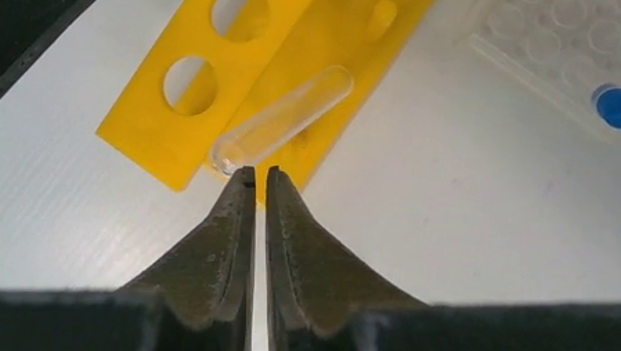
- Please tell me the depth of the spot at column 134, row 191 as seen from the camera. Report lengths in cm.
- I'd estimate 30.4 centimetres.
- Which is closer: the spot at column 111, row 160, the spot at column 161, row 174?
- It looks like the spot at column 161, row 174 is nearer.
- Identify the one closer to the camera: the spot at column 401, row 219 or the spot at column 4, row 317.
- The spot at column 4, row 317, it seems.
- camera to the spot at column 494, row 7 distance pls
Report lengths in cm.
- Close to 28.7 centimetres.
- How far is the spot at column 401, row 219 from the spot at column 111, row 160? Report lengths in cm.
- ~15.0 centimetres
